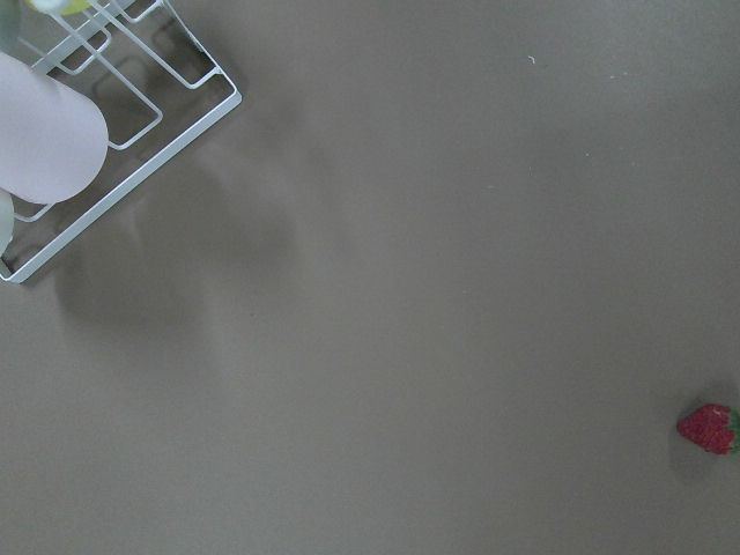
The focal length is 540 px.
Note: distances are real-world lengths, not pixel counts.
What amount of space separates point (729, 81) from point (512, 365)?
26.5cm

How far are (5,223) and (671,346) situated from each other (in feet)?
1.433

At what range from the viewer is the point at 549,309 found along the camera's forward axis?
379mm

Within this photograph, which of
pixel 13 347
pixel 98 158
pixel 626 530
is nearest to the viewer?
pixel 98 158

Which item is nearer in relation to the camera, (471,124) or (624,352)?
(624,352)

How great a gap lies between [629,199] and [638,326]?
9.1cm

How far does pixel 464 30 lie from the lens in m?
0.413

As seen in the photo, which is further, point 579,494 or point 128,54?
point 128,54

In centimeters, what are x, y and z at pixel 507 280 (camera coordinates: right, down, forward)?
(9.7, 0.0, 38.4)

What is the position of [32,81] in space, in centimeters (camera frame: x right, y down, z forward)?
(-17.8, -10.5, 28.2)

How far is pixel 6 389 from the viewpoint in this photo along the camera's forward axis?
0.399 m

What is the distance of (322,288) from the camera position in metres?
0.393

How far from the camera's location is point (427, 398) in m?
0.377

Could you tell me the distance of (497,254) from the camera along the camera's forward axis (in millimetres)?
387

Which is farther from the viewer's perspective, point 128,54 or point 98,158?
point 128,54

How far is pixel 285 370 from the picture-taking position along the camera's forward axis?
1.267 feet

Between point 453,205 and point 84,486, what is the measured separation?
13.18 inches

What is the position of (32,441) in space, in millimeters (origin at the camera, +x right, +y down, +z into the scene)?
(-247, 118, 392)

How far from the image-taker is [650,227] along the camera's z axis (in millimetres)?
382

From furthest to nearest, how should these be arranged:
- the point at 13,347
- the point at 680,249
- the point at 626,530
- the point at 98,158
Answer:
the point at 13,347 > the point at 680,249 > the point at 626,530 > the point at 98,158

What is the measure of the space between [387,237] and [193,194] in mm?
152

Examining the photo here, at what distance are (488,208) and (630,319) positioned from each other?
12.5 cm

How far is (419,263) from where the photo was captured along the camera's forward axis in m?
0.390
